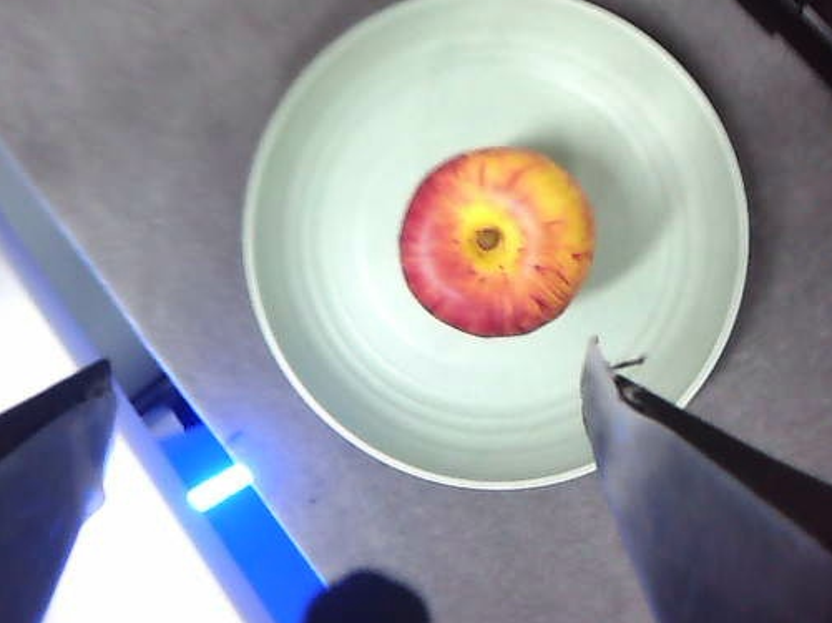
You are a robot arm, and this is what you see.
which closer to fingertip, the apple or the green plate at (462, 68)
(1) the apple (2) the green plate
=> (1) the apple
